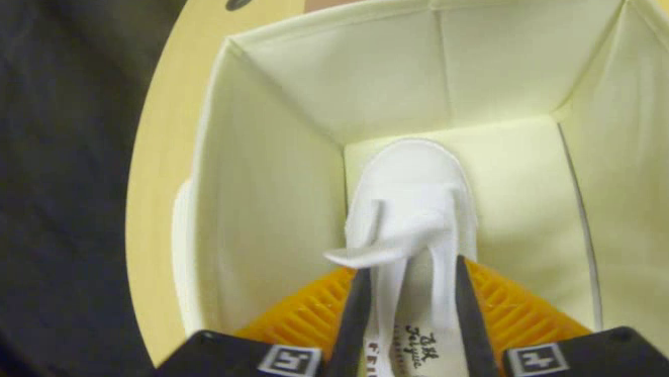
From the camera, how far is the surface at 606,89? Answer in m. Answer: Somewhere near 0.13 m.
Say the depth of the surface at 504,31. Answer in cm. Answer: 13 cm.
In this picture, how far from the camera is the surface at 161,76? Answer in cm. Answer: 43 cm.
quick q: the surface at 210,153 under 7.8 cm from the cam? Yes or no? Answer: No
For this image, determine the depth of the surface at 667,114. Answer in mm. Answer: About 83 mm from the camera.
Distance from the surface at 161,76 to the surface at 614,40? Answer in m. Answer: That's roughly 0.54 m.
